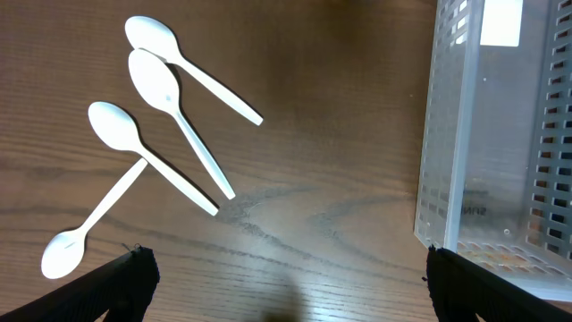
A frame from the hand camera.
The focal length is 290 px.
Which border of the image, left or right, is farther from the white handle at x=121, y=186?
right
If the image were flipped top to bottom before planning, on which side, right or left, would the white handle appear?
left
